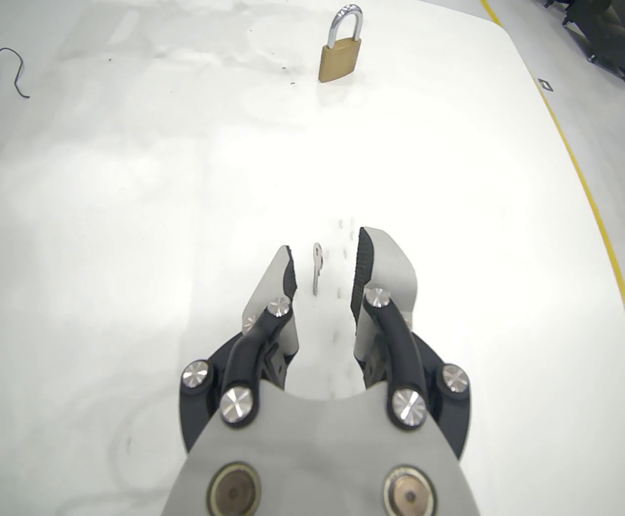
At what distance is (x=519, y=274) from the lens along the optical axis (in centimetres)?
19.2

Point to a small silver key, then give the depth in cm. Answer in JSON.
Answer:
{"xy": [316, 268], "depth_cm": 16.6}

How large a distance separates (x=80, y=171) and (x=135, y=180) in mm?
48

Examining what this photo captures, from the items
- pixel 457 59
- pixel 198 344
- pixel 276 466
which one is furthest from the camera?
pixel 457 59

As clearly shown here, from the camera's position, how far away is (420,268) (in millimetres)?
178

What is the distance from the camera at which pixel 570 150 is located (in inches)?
57.39

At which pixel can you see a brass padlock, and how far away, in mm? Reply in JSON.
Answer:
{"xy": [340, 54], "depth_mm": 220}

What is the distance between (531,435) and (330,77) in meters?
0.35

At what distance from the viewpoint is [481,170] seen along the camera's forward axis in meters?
0.23

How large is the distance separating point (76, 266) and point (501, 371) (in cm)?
31.1

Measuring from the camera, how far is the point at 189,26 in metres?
0.24

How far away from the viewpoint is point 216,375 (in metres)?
0.07

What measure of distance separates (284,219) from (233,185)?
0.05 metres

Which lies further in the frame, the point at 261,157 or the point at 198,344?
the point at 261,157

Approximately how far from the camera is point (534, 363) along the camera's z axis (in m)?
0.17

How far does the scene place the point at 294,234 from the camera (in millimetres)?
173

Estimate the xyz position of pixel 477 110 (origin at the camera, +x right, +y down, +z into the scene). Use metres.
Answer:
(0.184, -0.157, 0.259)

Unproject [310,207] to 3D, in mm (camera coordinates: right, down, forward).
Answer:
(-5, -30, 182)

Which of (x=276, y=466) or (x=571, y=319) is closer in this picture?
(x=276, y=466)
